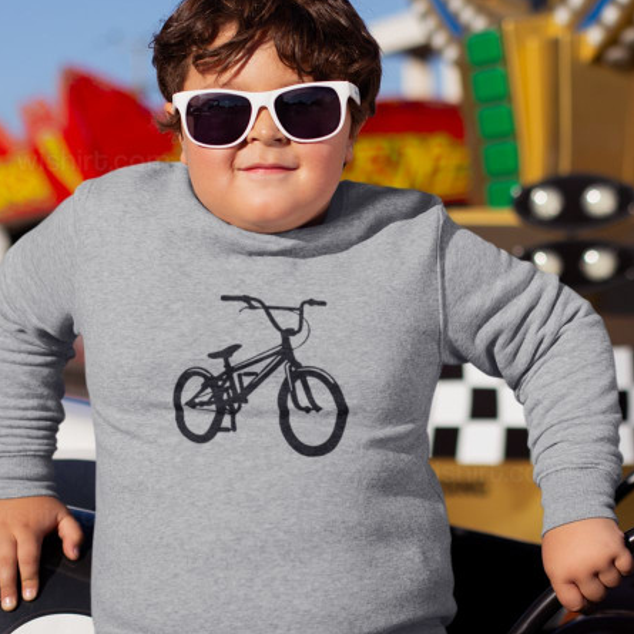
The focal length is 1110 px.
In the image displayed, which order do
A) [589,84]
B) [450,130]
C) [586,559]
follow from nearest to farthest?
[586,559] < [589,84] < [450,130]

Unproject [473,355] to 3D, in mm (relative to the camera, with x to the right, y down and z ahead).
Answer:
(172, 42, 1215)

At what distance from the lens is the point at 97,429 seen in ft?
3.94

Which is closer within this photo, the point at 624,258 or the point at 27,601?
the point at 27,601

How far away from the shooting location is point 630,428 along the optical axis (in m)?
2.78

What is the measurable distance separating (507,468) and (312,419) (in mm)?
1784

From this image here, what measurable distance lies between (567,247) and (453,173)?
901 centimetres

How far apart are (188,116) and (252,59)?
9 cm

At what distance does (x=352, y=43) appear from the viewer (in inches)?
47.8

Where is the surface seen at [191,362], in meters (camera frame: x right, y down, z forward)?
(-0.13, 0.05, 1.13)

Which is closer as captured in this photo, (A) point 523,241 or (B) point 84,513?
(B) point 84,513

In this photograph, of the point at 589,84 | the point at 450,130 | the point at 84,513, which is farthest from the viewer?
the point at 450,130

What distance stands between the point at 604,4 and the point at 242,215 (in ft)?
10.7

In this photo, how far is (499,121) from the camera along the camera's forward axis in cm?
434

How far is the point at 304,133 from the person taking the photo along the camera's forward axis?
1.15 metres

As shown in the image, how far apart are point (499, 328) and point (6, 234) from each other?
2644 centimetres

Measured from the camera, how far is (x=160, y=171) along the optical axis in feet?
4.25

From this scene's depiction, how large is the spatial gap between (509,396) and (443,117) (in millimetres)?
8964

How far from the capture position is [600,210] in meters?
2.72

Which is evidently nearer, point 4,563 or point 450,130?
point 4,563

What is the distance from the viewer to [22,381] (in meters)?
1.29

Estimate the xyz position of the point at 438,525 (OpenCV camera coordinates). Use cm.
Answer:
(13, 22, 115)

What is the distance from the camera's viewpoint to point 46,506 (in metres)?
1.25
